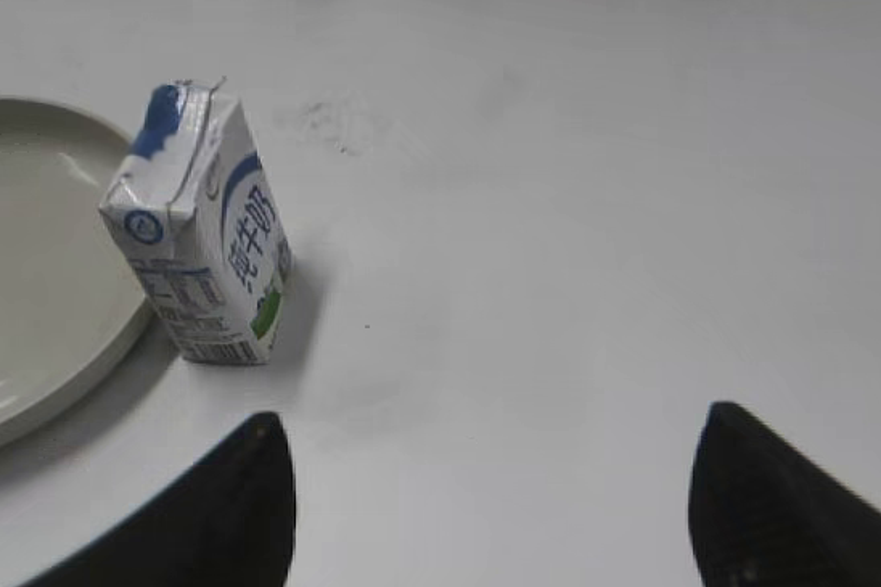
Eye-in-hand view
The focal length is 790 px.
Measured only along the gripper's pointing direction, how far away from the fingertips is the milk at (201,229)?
14.8 cm.
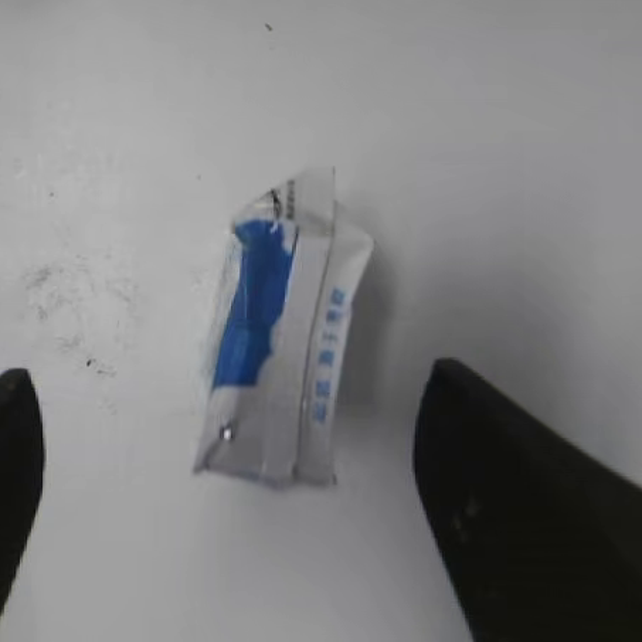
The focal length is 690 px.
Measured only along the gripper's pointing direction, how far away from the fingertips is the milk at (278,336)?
4.5 cm.
